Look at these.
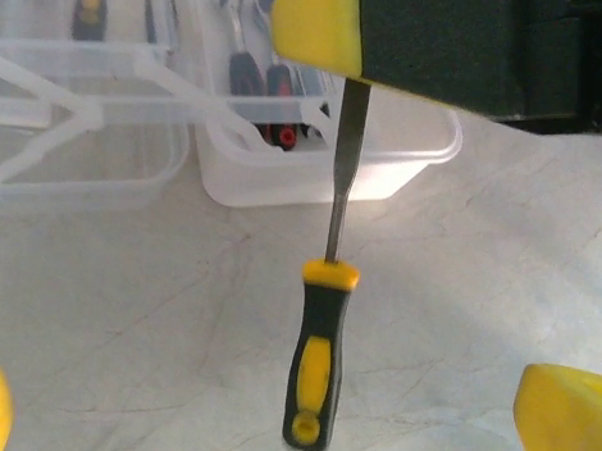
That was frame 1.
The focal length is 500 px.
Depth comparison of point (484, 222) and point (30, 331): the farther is point (484, 222).
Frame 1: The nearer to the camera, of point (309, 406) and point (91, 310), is point (309, 406).
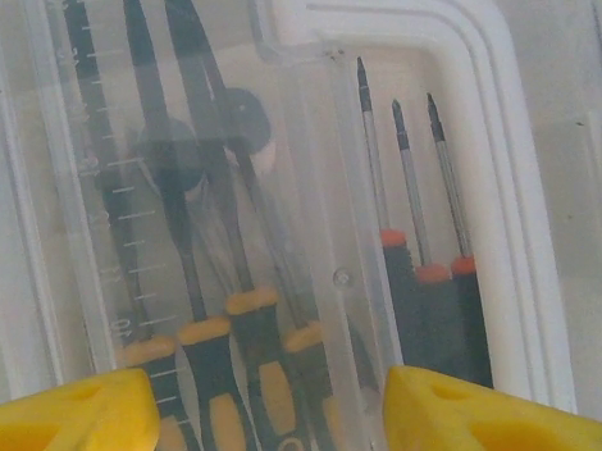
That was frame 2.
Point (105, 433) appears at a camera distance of seven centimetres.
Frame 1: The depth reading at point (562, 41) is ten centimetres.
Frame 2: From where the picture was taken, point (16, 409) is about seven centimetres away.
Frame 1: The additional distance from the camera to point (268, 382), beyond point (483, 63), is eighteen centimetres.
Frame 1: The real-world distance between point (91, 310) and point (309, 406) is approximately sixteen centimetres.
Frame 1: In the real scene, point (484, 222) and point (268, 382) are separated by twenty centimetres, point to point.
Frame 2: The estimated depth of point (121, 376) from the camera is eight centimetres.
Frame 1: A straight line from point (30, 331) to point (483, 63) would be twenty-five centimetres long.
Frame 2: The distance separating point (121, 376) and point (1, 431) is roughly two centimetres.
